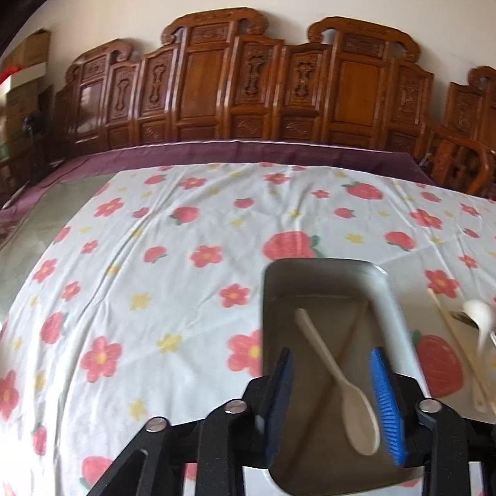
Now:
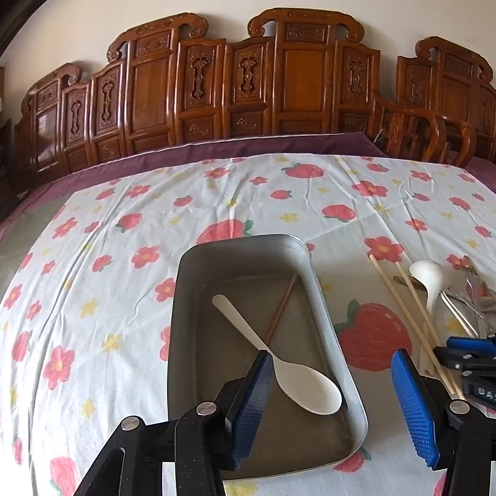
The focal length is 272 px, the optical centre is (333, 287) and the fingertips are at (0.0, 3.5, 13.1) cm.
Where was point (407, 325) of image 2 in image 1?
[461, 359]
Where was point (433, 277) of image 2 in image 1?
[485, 316]
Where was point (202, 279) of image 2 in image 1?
[276, 291]
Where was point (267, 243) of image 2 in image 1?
[346, 267]
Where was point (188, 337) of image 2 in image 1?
[262, 350]
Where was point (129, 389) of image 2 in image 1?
[190, 396]
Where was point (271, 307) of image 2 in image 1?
[344, 329]
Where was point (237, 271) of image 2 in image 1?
[312, 289]
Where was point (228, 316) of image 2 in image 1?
[306, 334]
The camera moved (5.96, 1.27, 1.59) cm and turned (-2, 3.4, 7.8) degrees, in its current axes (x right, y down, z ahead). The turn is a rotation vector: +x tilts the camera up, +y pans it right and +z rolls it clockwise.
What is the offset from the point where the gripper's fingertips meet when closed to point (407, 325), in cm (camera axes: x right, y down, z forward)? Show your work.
Same point in image 1: (461, 359)
Lens distortion: too large to triangulate
Depth ~ 27.0 cm
Right of the camera ~ 7.6 cm
Down from the camera ~ 3.9 cm
From the fingertips = (right, down, depth) - fingertips = (7.6, 3.9, 27.0) - (0.0, 3.5, 13.1) = (7.6, 0.4, 13.9) cm
Would the fingertips close on that exact spot? no
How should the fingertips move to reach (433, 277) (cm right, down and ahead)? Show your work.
Same point in image 1: (485, 316)
Lens distortion: too large to triangulate
Depth ~ 28.9 cm
Right of the camera ~ 11.2 cm
Down from the camera ~ -1.2 cm
From the fingertips = (right, down, depth) - fingertips = (11.2, -1.2, 28.9) - (0.0, 3.5, 13.1) = (11.2, -4.7, 15.8) cm
Would the fingertips close on that exact spot? no
